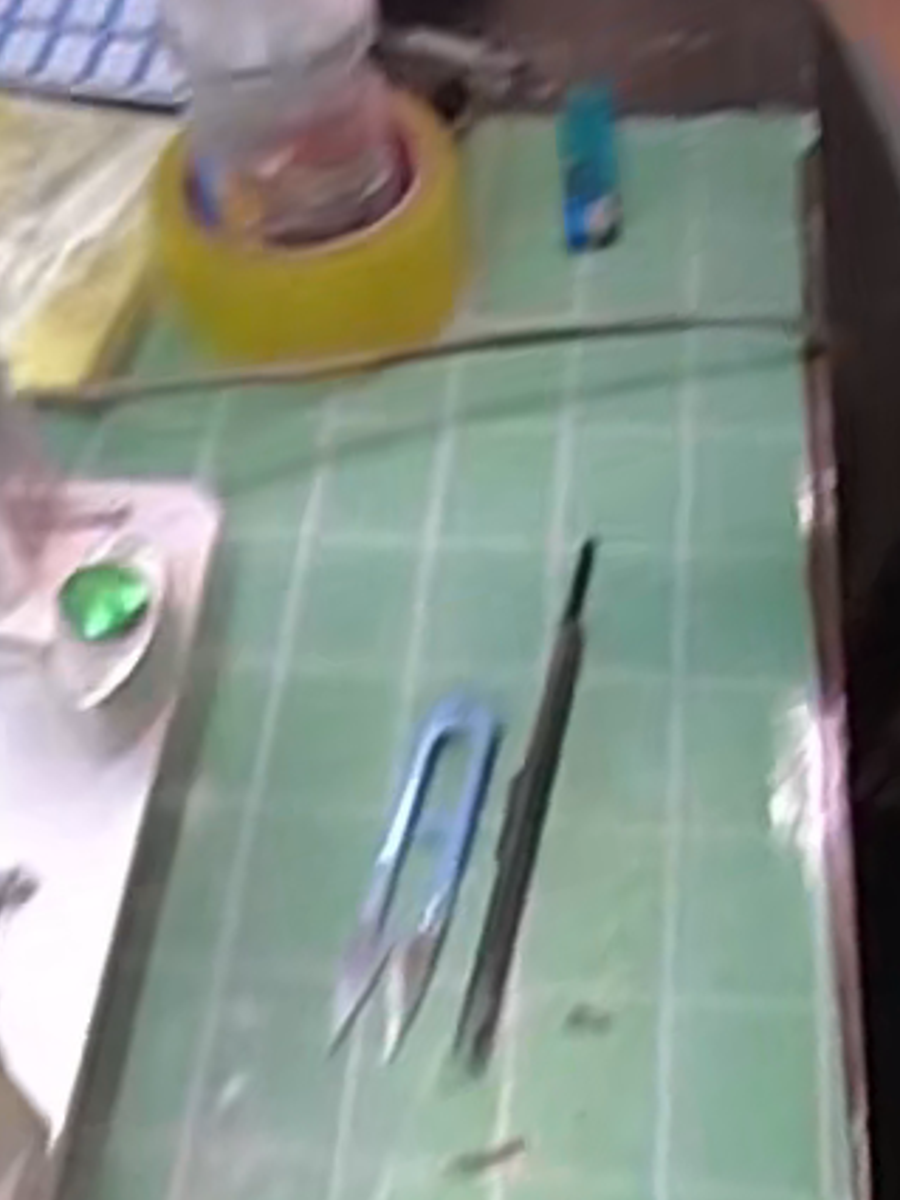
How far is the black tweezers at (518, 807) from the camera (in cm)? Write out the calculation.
Edges: (589, 539), (464, 1075)
True size across the view: about 15.0 cm
Size in pixels = sqrt((589 - 464)^2 + (1075 - 539)^2) = 550 px
Focal length: about 1660 px
Depth = focal length * true size / size in pixels = 1660 * 15.0 / 550 = 45.3 cm
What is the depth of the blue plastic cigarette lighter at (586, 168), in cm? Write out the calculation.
Edges: (584, 84), (595, 251)
True size across the view: about 6.1 cm
Size in pixels = sqrt((595 - 584)^2 + (251 - 84)^2) = 167 px
Depth = focal length * true size / size in pixels = 1660 * 6.1 / 167 = 60.6 cm
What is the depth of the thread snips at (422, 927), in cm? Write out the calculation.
Edges: (494, 707), (385, 1061)
True size across the view: about 9.8 cm
Size in pixels = sqrt((494 - 385)^2 + (1061 - 707)^2) = 370 px
Depth = focal length * true size / size in pixels = 1660 * 9.8 / 370 = 44.0 cm
